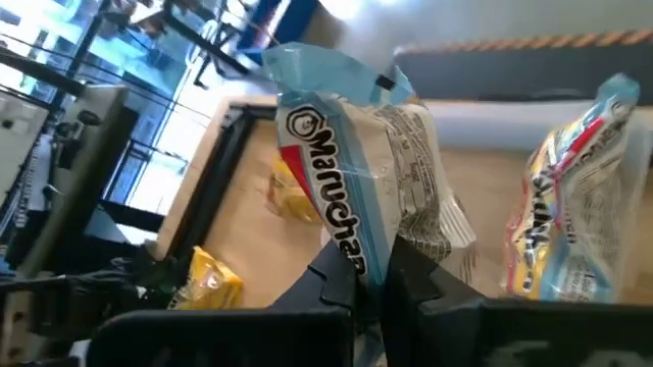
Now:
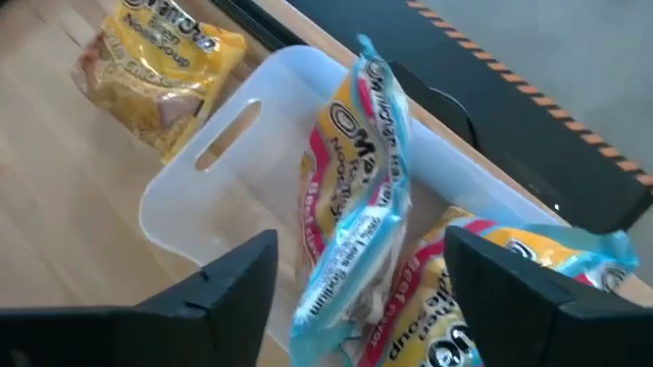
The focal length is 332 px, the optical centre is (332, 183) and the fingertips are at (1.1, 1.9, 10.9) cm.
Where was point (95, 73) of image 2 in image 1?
[276, 199]
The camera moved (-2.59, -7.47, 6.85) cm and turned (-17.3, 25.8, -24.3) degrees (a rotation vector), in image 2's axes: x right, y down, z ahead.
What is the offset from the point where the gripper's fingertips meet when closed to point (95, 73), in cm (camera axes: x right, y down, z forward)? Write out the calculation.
Match in image 1: (276, 199)
Lens distortion: small
Corrected for the turn = (276, 199) rotated by (17.3, -25.8, 24.3) degrees = (115, 21)
Disparity in y = 21 - 73 = -52 px
Pixels from centre = 21 - 183 = -162 px
Depth = (focal length * move down - pixels from centre * move ahead) / disparity = (332 * (-7.47) - (-162) * 6.85) / (-52) = (-2480.04 - (-1109.7)) / (-52) = -1370.34 / (-52) = 26.4 cm
Right of the camera ~ -19.2 cm
Down from the camera ~ -8.9 cm
From the fingertips = (right, down, depth) - fingertips = (-19.2, -8.9, 26.4) - (1.1, 1.9, 10.9) = (-20.3, -10.8, 15.5) cm
If I closed now, would that point be between the fingertips? no
